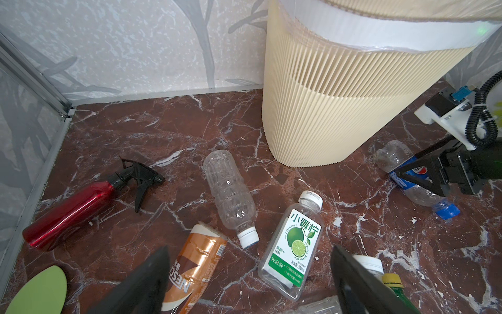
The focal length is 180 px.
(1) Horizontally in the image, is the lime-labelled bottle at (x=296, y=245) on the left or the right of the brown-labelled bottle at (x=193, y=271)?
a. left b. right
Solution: b.
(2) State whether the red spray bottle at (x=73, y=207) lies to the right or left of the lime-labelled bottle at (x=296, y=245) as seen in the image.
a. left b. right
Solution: a.
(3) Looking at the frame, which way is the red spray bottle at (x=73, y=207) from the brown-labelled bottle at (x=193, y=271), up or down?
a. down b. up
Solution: b.
